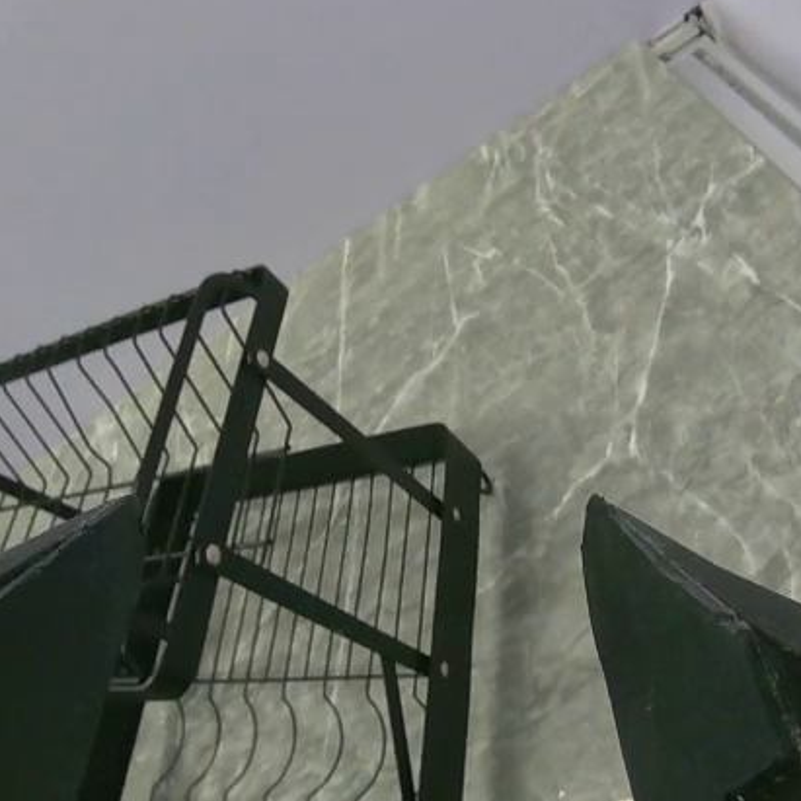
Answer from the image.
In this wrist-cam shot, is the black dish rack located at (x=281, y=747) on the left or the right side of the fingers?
left
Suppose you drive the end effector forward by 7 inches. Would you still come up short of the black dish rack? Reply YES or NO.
NO
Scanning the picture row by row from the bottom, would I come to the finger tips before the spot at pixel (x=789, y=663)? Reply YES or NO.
NO
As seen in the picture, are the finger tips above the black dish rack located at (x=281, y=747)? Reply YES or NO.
YES
